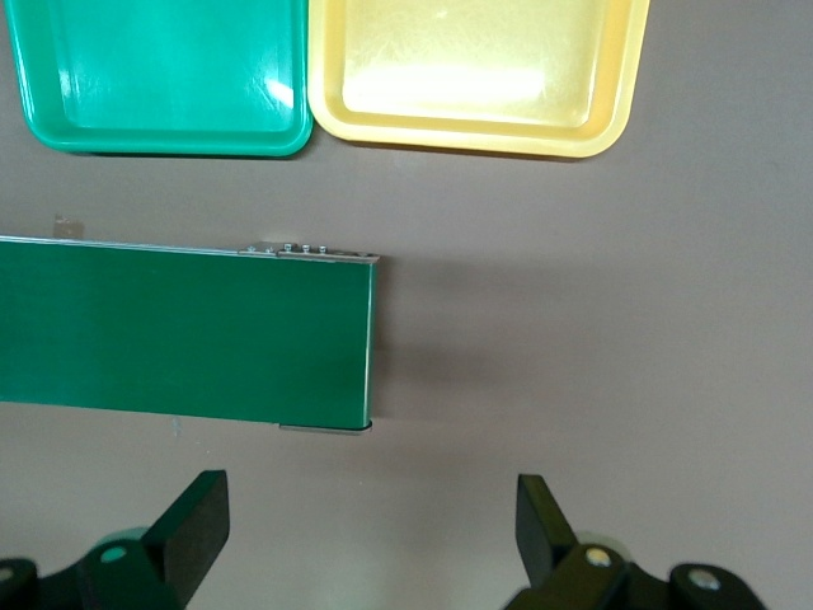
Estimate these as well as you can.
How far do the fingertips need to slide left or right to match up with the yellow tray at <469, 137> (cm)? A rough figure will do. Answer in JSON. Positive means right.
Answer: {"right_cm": 6}
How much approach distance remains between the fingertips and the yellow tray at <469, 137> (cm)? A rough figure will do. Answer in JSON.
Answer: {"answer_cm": 27}
